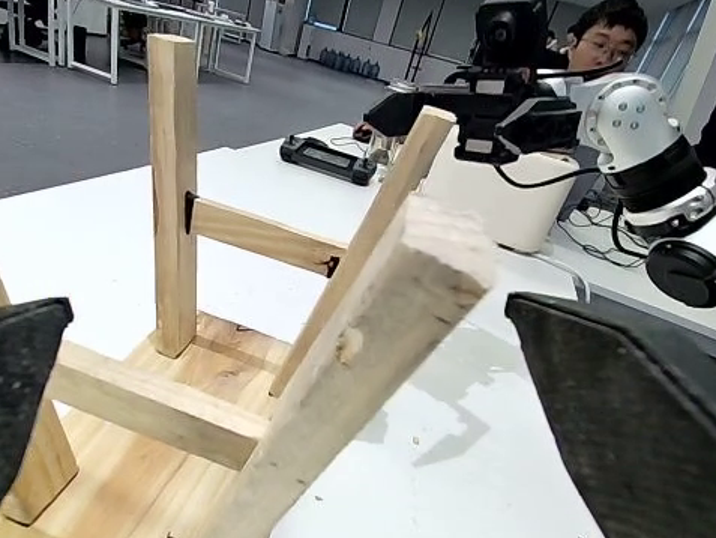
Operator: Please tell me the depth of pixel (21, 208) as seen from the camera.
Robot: About 18.9 in
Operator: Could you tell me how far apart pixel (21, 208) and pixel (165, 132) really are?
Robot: About 14.6 in
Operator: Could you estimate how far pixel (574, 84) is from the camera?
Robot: About 16.1 in
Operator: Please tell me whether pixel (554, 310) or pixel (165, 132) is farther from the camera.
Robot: Pixel (165, 132)
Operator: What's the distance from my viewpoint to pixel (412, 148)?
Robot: About 9.1 in
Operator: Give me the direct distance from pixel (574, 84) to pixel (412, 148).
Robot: About 9.9 in
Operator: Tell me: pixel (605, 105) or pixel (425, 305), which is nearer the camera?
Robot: Pixel (425, 305)
